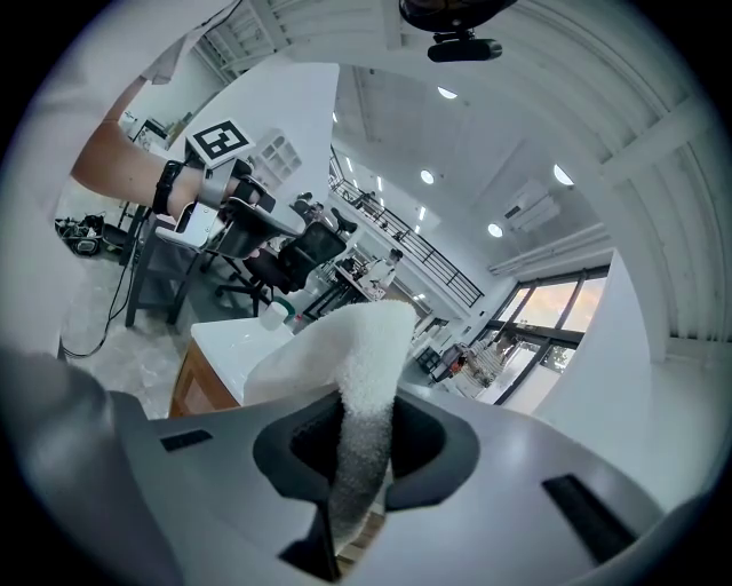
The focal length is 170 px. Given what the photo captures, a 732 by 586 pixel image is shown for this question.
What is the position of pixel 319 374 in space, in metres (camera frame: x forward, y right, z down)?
(0.111, -0.034, 0.057)

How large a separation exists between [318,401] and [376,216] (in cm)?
711.0

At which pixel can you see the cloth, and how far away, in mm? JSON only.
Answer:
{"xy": [350, 389], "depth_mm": 84}

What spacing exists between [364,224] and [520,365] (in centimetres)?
637.1

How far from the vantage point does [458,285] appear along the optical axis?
5.999 m

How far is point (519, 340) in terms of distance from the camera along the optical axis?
324.3cm

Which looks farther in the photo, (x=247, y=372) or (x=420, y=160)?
(x=420, y=160)

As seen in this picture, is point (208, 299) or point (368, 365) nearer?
point (368, 365)

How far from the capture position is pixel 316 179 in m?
4.380

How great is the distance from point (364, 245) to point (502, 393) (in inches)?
233.13

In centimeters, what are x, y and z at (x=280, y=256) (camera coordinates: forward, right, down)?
(172.9, -95.5, -39.7)

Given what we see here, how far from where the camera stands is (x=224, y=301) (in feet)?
4.668

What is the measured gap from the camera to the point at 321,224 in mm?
1876

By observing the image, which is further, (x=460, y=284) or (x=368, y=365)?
(x=460, y=284)

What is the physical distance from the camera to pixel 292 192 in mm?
4052

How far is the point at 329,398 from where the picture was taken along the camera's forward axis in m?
0.077

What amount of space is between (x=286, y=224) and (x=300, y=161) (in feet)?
16.061

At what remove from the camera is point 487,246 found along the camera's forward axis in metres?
5.632
